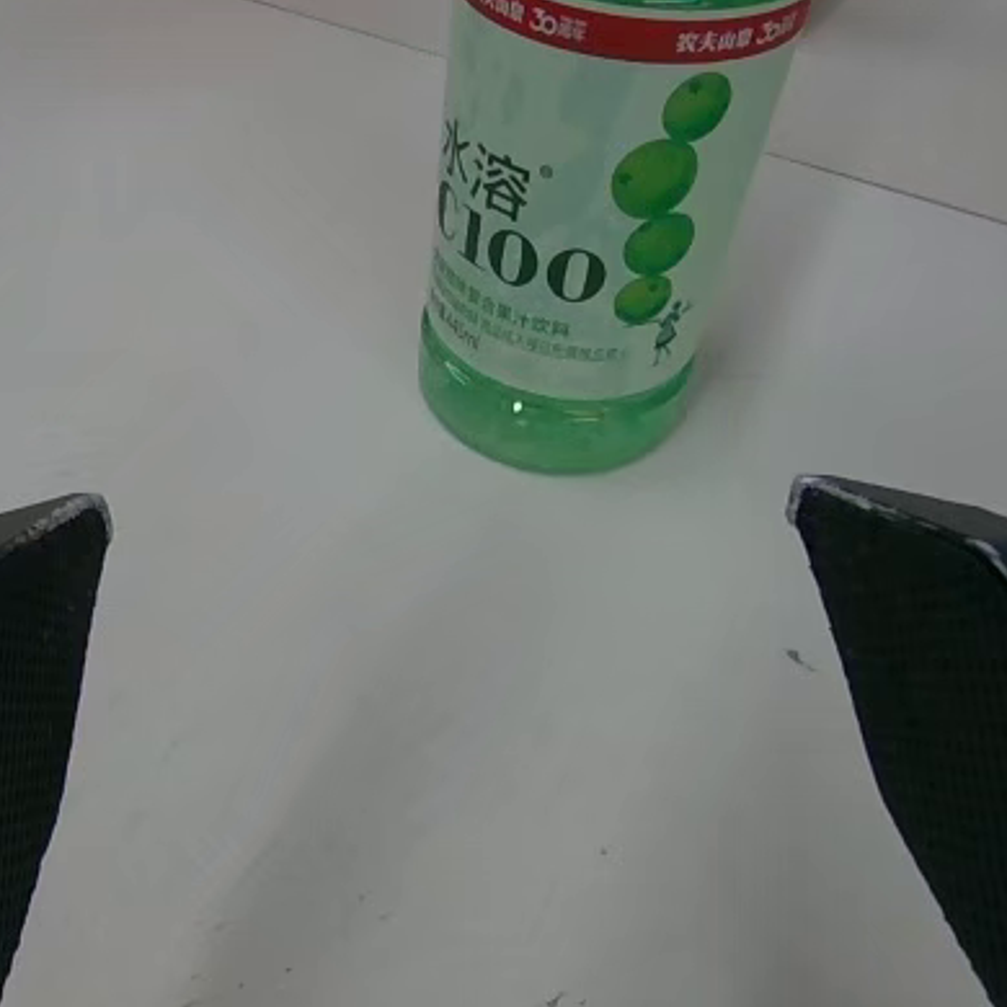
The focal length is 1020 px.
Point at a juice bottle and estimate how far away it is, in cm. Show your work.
Pixel: (626, 169)
Edge pixels: (442, 130), (759, 157)
Span in the image = sqrt((759 - 442)**2 + (157 - 130)**2) = 318 px
Actual span ~ 5.7 cm
Distance = focal length * actual span / span in the image = 1020 * 5.7 / 318 = 18.3 cm
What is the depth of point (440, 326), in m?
0.222
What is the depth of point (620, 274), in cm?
18.4
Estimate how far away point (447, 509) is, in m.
0.215
